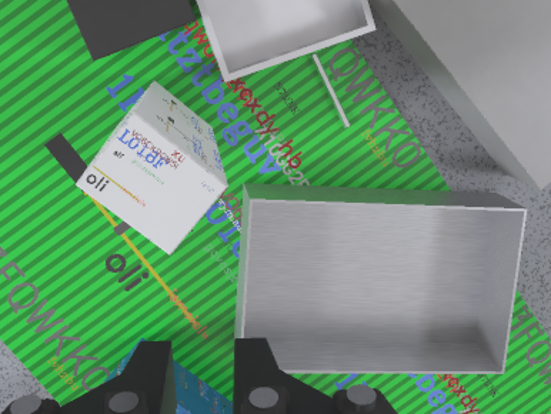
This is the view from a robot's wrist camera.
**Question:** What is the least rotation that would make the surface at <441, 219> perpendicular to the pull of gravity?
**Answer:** ~0°

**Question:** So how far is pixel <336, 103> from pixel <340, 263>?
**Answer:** ~11.5 centimeters

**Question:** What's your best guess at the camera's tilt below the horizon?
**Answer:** ~73°

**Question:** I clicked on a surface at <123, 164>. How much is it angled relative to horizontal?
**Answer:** ~0°

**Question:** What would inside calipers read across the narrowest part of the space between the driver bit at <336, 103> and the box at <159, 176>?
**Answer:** ~8.0 centimeters

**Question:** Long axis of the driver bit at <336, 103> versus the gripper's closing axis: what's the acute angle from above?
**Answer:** ~65°

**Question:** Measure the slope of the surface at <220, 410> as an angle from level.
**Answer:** ~90°

